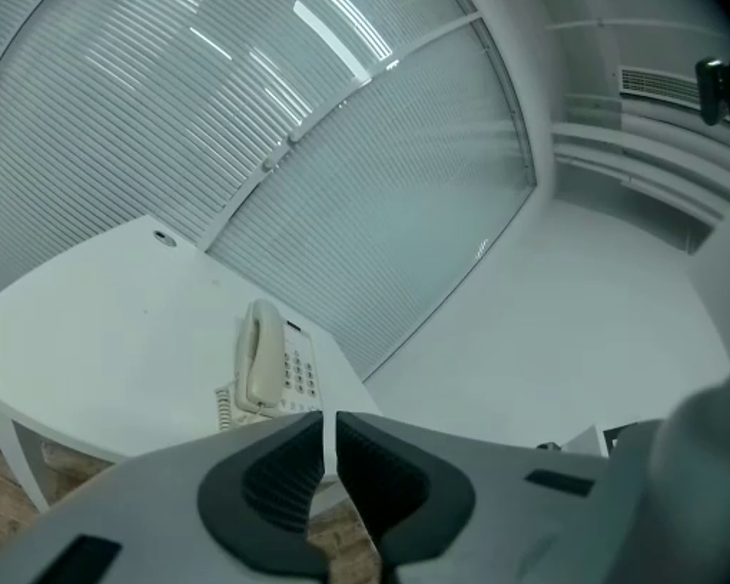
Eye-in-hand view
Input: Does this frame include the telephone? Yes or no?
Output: yes
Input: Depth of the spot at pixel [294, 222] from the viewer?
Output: 67.4 centimetres
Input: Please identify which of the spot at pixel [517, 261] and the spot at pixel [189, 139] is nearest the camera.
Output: the spot at pixel [189, 139]
